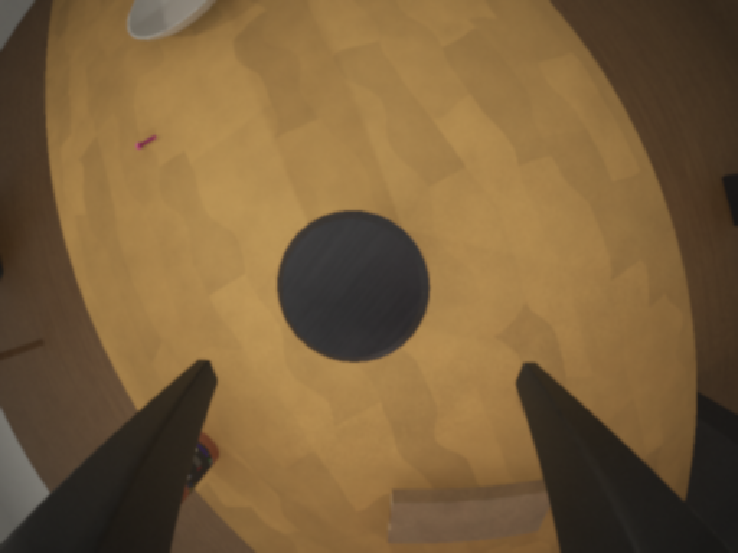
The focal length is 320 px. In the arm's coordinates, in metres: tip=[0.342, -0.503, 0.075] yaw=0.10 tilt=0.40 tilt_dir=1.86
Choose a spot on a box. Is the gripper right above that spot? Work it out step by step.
Box: pixel (466, 513)
Where the gripper would land: (374, 341)
Error right in the picture ≈ 0.090 m
Error up in the picture ≈ -0.225 m
Picture right, in the arm's axes = (cos(yaw), sin(yaw)) = (cos(0.10), sin(0.10)) = (0.995, 0.100)
Picture up, in the arm's axes = (-sin(yaw), cos(yaw)) = (-0.100, 0.995)
Move = error right × picture right + error up × picture up = 0.090 × (0.995, 0.100) + (-0.225) × (-0.100, 0.995) = (0.112, -0.215) m
Target = tip + move = (0.342, -0.503) + (0.112, -0.215) = (0.454, -0.718) m
Length of the move = √(0.112² + (-0.215)²) = 0.242 m
Lined up (within 0.02 m)? 0.242 ≥ 0.02, so no
